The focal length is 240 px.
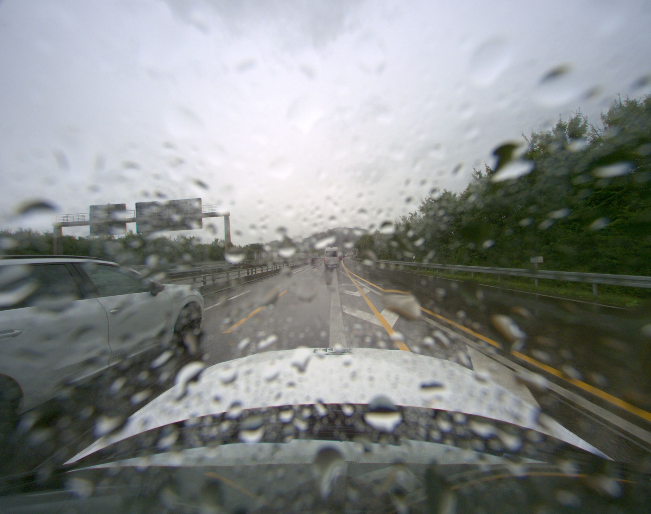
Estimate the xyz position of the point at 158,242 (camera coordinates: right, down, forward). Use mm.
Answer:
(-37921, -2905, 53966)

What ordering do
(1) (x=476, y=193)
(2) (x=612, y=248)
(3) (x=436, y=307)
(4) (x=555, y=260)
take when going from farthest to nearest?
(1) (x=476, y=193)
(4) (x=555, y=260)
(2) (x=612, y=248)
(3) (x=436, y=307)

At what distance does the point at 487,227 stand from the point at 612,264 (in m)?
6.97

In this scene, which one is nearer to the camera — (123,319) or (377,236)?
(123,319)

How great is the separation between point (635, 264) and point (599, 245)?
1441 millimetres

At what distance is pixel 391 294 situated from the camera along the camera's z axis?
373 inches

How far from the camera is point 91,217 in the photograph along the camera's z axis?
3359 centimetres

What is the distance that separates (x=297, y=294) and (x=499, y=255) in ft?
46.2

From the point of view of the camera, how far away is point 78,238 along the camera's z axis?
4327 cm

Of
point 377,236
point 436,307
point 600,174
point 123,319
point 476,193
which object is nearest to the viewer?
point 123,319

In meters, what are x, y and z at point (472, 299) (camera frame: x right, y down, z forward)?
(11.02, 3.35, 18.79)

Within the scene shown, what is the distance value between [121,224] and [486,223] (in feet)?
142

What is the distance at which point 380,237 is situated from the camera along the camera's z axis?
48.2 meters

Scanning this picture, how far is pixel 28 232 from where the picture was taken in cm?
3245

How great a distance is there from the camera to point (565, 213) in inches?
481

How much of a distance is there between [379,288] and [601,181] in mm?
10958

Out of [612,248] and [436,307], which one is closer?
[436,307]

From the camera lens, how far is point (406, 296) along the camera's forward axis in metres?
8.77

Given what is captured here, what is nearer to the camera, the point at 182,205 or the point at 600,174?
the point at 600,174

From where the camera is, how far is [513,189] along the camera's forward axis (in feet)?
48.3

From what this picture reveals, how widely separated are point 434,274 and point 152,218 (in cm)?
3504

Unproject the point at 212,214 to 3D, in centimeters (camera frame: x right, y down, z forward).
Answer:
(-1573, -541, 3248)

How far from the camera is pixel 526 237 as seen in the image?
541 inches
